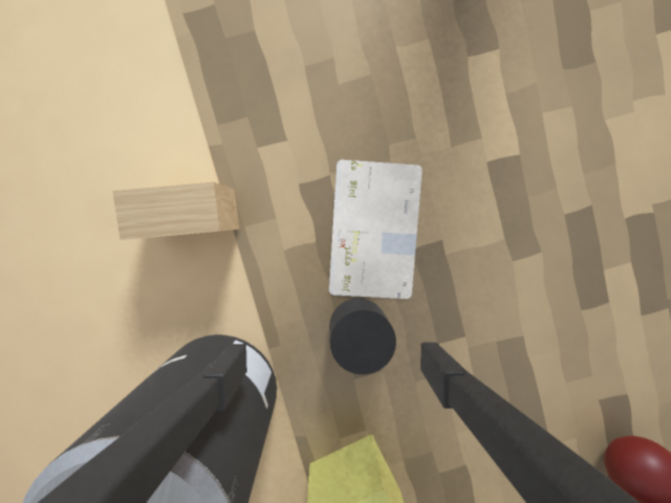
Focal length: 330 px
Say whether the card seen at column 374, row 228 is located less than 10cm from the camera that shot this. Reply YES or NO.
NO.
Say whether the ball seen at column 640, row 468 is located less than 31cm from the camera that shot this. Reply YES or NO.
YES.
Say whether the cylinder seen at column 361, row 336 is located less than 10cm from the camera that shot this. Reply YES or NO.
NO.
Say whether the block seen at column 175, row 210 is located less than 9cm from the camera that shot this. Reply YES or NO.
NO.
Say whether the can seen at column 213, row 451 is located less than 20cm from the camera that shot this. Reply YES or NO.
YES.
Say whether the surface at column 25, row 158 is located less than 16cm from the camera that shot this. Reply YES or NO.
NO.
